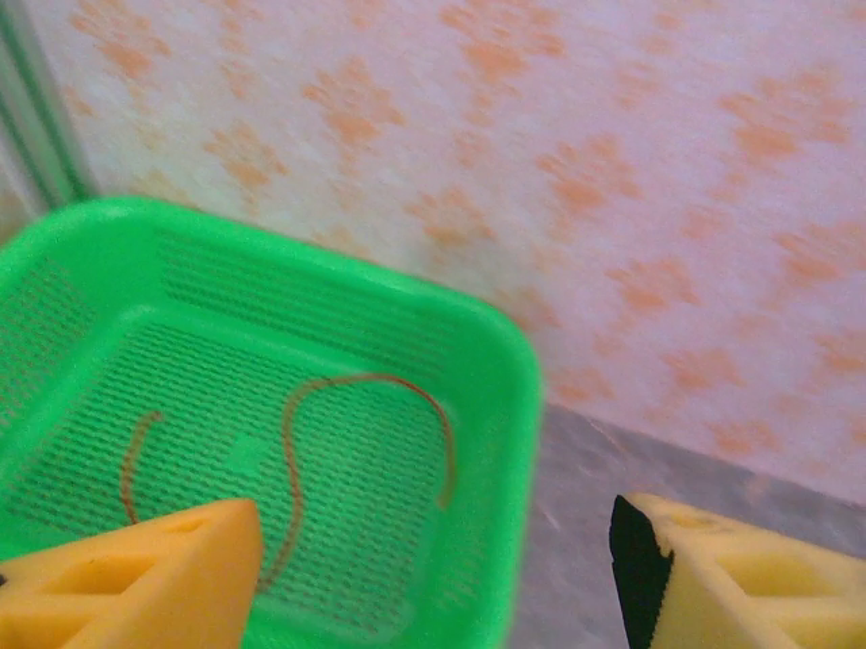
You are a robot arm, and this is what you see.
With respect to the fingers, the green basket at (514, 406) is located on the right.
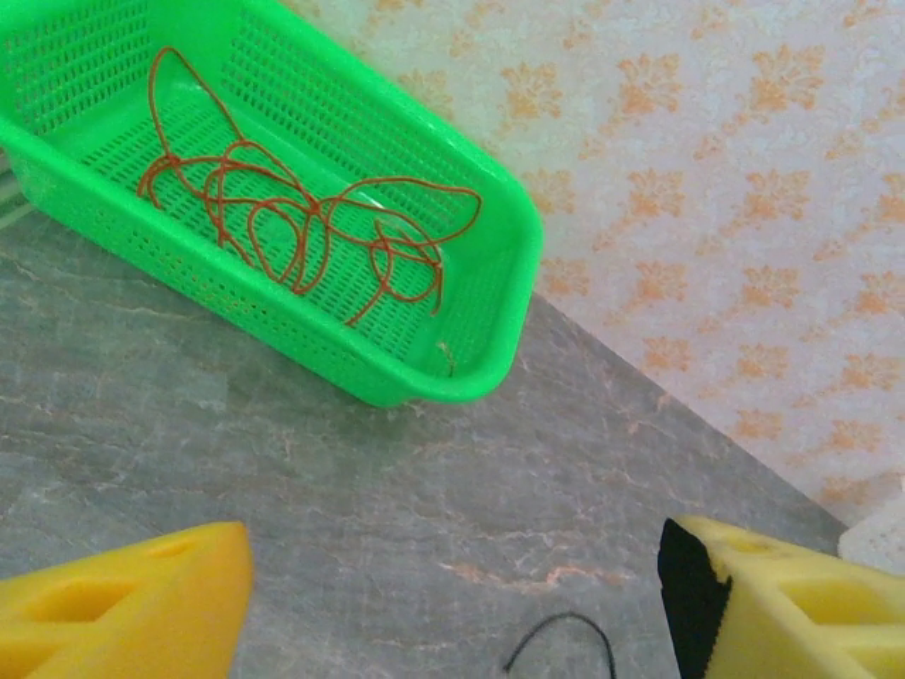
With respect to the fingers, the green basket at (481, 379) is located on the right.
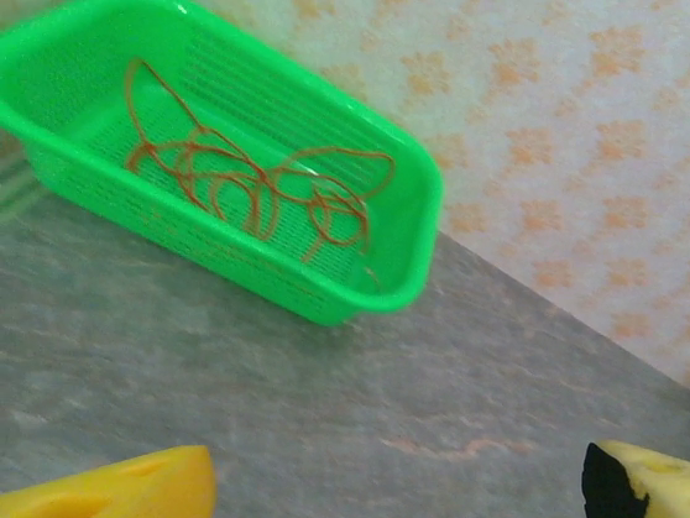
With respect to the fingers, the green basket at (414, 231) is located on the right.
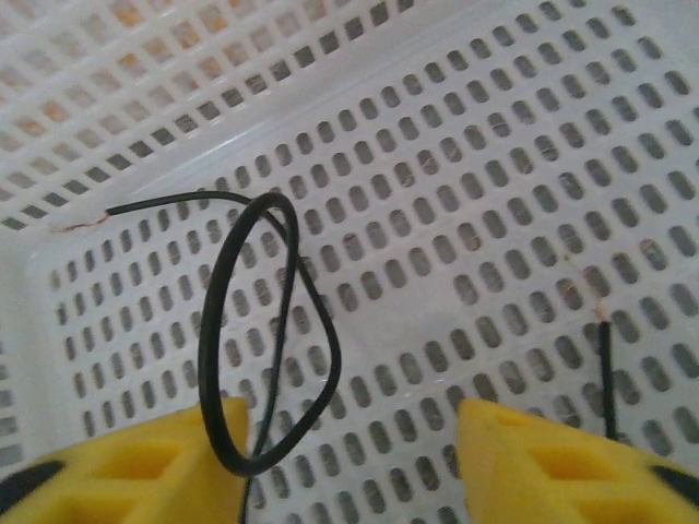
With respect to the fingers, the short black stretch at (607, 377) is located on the right.
